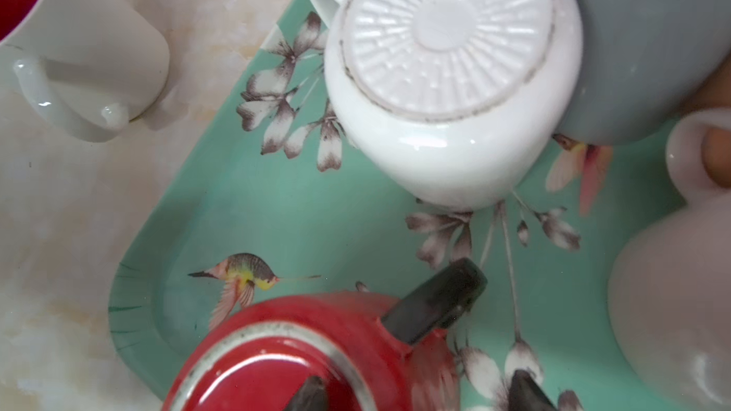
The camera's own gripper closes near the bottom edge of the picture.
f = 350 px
- What's the forward offset of the white mug located at [449, 57] from the fingertips along the tool axis?
(A) 0.017 m (B) 0.063 m (C) 0.033 m
- (B) 0.063 m
- The white mug located at [449, 57] is the target. How far do I shift sideways and vertically to align?
(A) 0.010 m right / 0.074 m down (B) 0.010 m right / 0.074 m up
- (B) 0.010 m right / 0.074 m up
